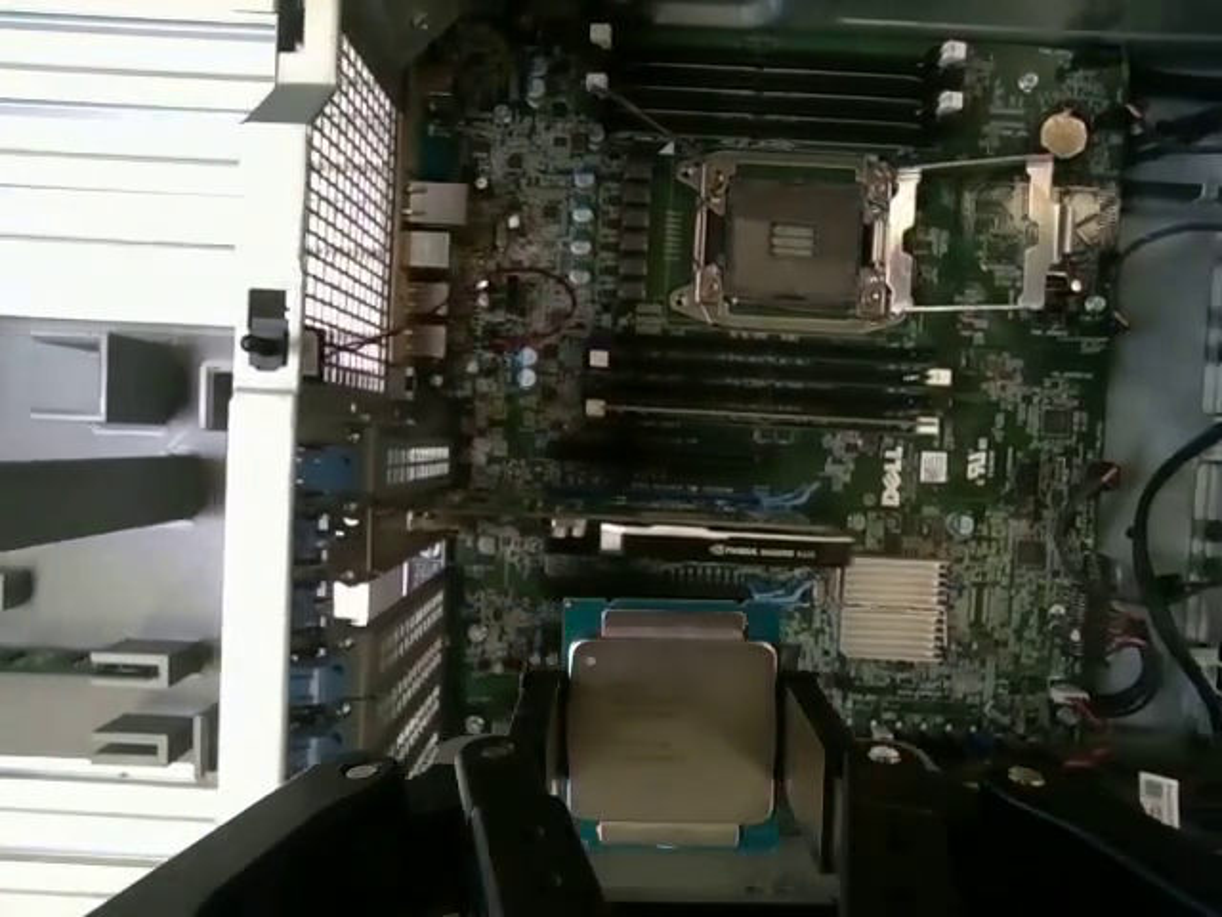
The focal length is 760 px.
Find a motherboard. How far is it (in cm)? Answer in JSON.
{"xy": [774, 306], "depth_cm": 32.7}
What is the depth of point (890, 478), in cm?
33.2
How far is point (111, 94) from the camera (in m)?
0.35
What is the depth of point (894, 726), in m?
0.34
